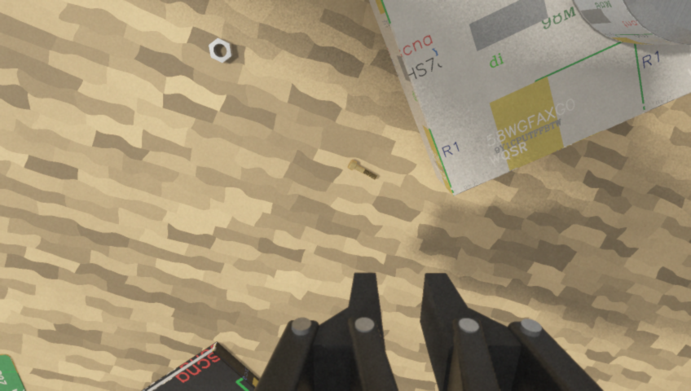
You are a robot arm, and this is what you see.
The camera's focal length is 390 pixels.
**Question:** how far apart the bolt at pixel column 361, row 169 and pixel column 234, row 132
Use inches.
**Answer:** 2.8

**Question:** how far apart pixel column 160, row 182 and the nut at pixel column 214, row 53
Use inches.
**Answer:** 3.0

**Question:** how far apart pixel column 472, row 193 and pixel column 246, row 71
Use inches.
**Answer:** 5.6

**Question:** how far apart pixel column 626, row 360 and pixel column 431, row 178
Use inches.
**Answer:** 8.6

